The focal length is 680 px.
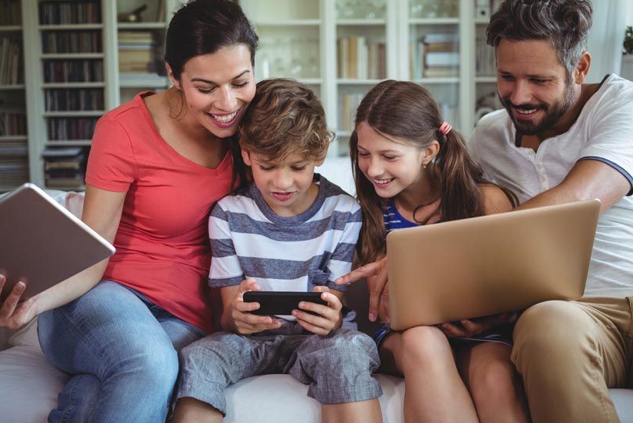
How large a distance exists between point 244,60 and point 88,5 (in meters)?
3.04

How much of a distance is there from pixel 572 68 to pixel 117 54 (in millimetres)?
3167

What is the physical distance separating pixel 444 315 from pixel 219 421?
44cm

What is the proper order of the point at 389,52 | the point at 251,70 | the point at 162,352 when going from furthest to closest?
the point at 389,52 → the point at 251,70 → the point at 162,352

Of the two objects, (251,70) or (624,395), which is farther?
(251,70)

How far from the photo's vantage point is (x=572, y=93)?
59.9 inches

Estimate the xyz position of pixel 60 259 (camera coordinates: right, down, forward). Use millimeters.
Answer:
(-406, 75, 1084)

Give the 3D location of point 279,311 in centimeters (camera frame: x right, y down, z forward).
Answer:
(-7, 18, 124)

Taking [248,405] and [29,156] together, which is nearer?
[248,405]

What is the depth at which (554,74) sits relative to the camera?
4.85 feet

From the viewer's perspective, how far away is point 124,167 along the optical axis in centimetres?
138

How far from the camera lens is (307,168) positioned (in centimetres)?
141

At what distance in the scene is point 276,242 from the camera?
1.46 meters

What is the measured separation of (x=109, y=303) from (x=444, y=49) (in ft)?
10.4

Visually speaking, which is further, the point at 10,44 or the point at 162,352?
the point at 10,44

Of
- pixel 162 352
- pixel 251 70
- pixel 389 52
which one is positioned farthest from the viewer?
pixel 389 52

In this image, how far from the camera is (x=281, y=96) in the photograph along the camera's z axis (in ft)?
4.68

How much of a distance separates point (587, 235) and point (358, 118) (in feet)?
1.82

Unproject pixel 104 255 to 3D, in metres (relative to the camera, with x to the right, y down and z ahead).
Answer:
(-0.33, 0.07, 1.07)

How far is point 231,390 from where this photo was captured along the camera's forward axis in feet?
4.21

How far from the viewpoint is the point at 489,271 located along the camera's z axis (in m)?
1.14

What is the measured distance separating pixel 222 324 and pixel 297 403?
0.88 feet

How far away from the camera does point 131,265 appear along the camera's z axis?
56.3 inches
